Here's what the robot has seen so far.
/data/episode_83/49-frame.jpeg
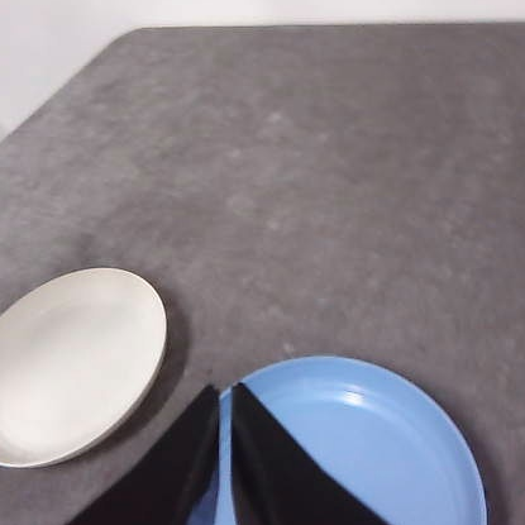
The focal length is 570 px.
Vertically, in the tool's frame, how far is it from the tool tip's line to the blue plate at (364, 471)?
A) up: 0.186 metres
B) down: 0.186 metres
B
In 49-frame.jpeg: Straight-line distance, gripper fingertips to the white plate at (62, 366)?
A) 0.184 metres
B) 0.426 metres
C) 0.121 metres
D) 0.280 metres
B
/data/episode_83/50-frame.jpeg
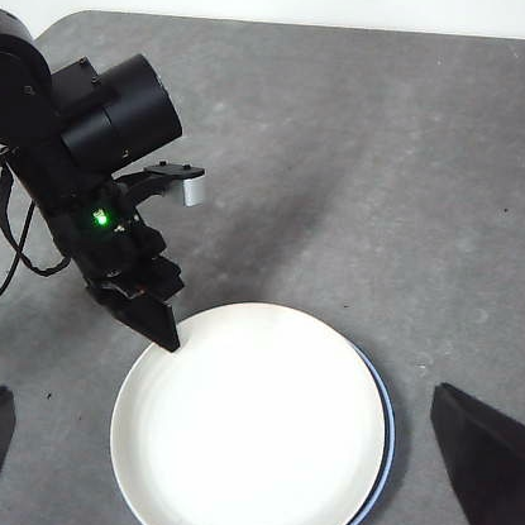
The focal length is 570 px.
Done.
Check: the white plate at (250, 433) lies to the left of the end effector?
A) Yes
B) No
B
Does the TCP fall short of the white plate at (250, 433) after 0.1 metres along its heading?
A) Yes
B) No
A
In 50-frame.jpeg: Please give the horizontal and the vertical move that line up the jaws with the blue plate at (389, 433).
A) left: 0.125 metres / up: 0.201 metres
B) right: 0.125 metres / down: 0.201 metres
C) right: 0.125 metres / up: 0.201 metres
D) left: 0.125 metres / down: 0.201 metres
B
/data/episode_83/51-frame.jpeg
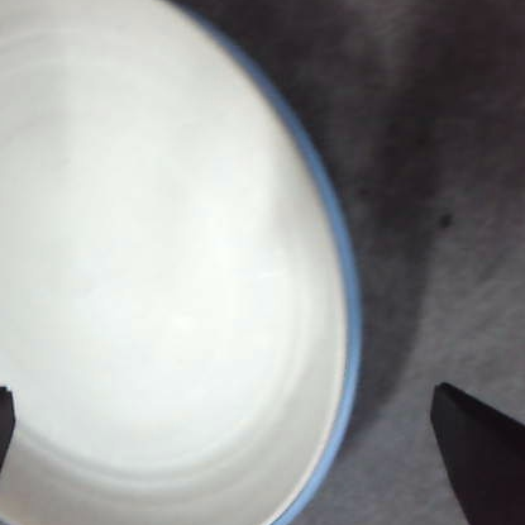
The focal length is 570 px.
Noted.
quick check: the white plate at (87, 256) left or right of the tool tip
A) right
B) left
B
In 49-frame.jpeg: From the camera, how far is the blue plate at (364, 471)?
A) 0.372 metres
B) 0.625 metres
A
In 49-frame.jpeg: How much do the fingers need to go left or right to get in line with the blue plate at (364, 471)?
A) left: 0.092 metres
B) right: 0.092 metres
B
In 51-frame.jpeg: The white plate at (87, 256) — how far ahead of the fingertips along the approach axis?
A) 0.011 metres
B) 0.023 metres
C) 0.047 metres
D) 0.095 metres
D
